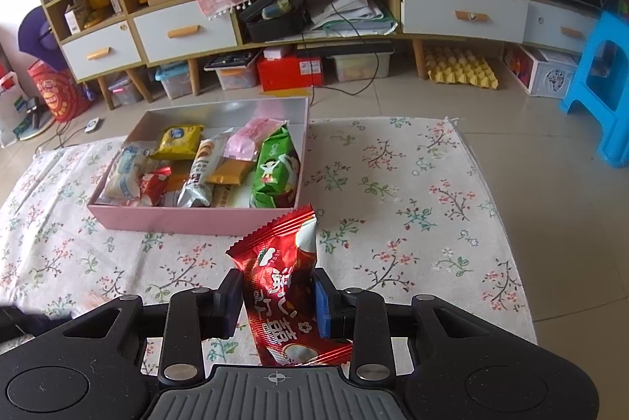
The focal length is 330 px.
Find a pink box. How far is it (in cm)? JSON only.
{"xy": [189, 219], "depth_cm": 31.6}
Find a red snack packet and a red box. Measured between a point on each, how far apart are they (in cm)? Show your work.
Red snack packet: pixel (284, 281), depth ≈ 11.5 cm
Red box: pixel (290, 71), depth ≈ 105.0 cm
Difference in the image plane ≈ 45.4 cm
Depth difference = 105.0 - 11.5 = 93.5 cm
Distance = √(difference in the image plane² + depth difference²) = √(45.4² + 93.5²) = 103.9 cm
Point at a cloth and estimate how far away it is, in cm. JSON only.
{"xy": [409, 210], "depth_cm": 31.4}
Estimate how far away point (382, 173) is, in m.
0.355
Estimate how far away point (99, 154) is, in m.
0.468
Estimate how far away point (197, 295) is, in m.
0.091
